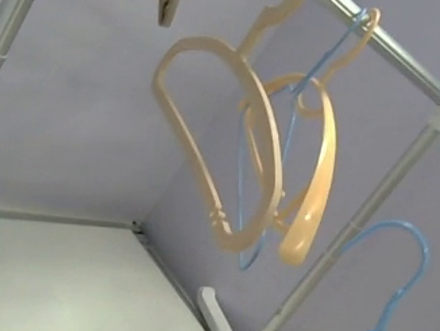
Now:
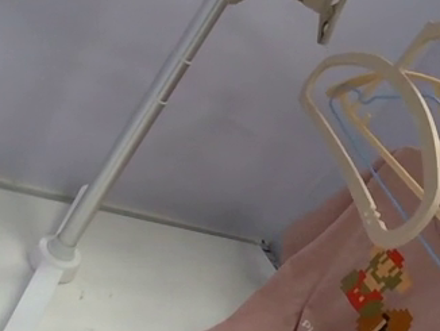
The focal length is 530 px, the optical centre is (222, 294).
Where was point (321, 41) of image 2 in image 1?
[163, 23]
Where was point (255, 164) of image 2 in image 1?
[112, 144]
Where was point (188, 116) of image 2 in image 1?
[27, 100]
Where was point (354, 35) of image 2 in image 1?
[201, 5]
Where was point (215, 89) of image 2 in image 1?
[54, 69]
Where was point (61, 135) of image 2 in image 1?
out of view
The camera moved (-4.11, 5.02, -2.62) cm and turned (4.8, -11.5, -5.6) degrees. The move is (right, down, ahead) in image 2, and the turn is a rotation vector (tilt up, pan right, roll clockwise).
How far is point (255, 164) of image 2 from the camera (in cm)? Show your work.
In image 1: (112, 144)
Lens distortion: small
Without the rotation = (112, 144) rotated by (-4.8, 11.5, 5.6) degrees = (233, 189)
Disparity in y = 189 - 164 = 25 px
Pixels from centre = 189 - 294 = -105 px
Depth = (focal length * move down - pixels from centre * move ahead) / disparity = (530 * 5.02 - (-105) * (-2.62)) / 25 = (2660.6 - 275.1) / 25 = 2385.5 / 25 = 95.4 cm
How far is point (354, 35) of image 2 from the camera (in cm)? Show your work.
In image 1: (201, 5)
Lens distortion: small
Without the rotation = (201, 5) rotated by (-4.8, 11.5, 5.6) degrees = (332, 60)
Disparity in y = 60 - 35 = 25 px
Pixels from centre = 60 - 294 = -234 px
Depth = (focal length * move down - pixels from centre * move ahead) / disparity = (530 * 5.02 - (-234) * (-2.62)) / 25 = (2660.6 - 613.08) / 25 = 2047.52 / 25 = 81.9 cm
